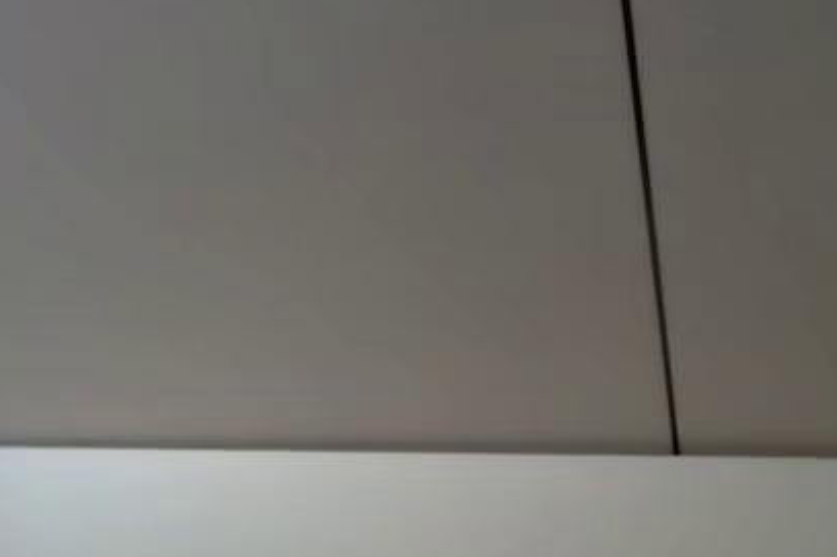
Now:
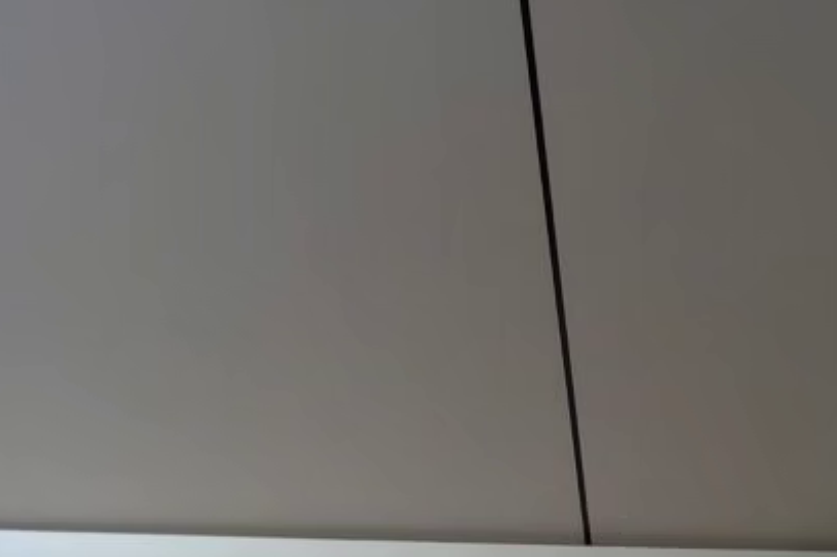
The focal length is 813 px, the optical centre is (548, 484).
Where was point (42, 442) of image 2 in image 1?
[107, 362]
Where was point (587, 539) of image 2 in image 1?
[675, 448]
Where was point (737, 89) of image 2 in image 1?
out of view
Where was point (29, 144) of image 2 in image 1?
[59, 34]
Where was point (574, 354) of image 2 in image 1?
[663, 246]
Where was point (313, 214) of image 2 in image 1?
[368, 98]
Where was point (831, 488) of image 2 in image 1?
out of view
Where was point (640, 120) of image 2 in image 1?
out of view
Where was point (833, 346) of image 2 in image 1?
out of view
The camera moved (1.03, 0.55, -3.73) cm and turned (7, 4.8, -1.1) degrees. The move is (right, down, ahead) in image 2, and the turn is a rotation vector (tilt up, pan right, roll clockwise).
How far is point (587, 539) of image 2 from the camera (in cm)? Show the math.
Match in image 1: (675, 448)
Lens distortion: small
Without the rotation = (675, 448) rotated by (-7, -4.8, 1.1) degrees = (606, 549)
Shift in x = 606 - 587 = 19 px
Pixels from centre = 606 - 548 = 58 px
Depth = (focal length · move right - pixels from centre · move ahead) / shift = (813 · 1.03 - 58 · (-3.73)) / 19 = (837.39 - (-216.34)) / 19 = 1053.73 / 19 = 55.5 cm
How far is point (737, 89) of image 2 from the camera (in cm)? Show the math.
Match in image 1: out of view, so can't triangulate
Depth by eye ≈ 38.3 cm
